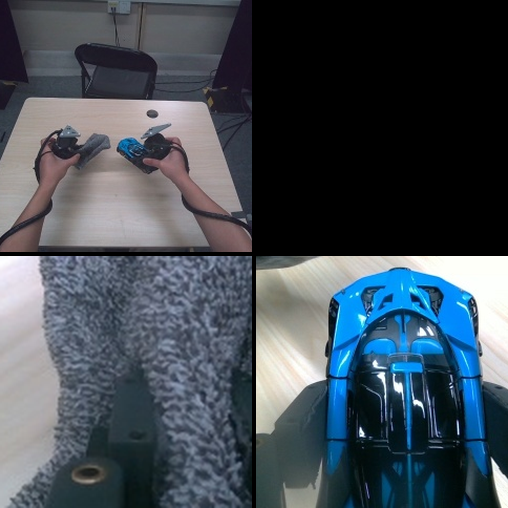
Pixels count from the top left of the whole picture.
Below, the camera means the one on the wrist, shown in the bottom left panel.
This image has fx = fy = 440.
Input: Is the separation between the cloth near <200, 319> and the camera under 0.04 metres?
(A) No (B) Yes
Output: (A)
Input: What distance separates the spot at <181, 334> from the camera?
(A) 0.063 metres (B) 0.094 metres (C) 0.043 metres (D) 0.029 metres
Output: (B)
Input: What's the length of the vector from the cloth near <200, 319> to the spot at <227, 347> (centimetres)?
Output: 1.0 centimetres
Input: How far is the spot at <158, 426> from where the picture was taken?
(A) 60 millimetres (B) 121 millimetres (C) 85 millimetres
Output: (C)
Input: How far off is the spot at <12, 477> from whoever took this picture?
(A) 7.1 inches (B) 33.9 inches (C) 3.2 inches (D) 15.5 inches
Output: (A)
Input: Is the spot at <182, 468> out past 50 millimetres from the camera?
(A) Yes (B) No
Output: (A)
